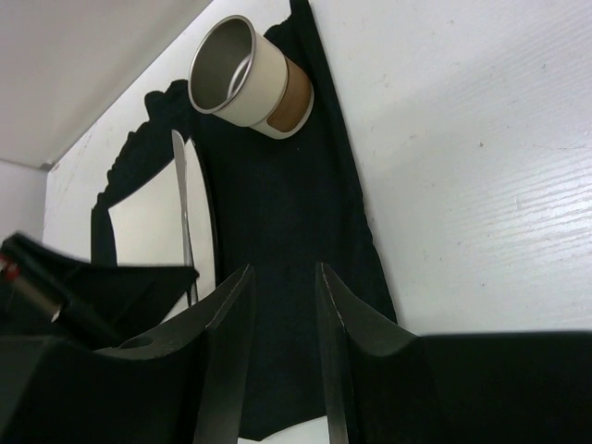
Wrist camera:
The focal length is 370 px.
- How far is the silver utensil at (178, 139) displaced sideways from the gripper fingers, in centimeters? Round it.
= left by 12
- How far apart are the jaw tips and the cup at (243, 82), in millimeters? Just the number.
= 163
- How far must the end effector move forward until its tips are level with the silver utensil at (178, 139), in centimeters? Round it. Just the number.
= 25
